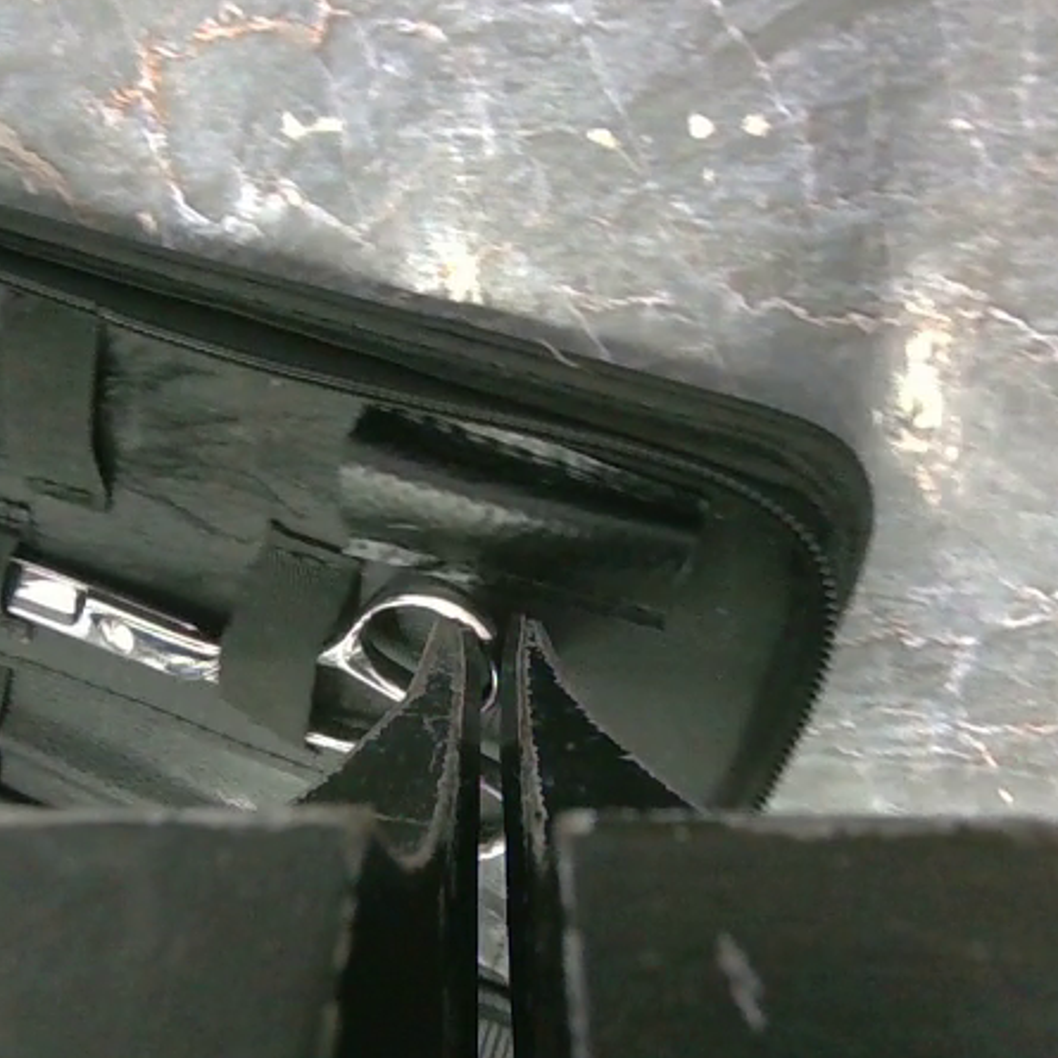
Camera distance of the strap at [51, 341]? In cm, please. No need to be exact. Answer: 16 centimetres
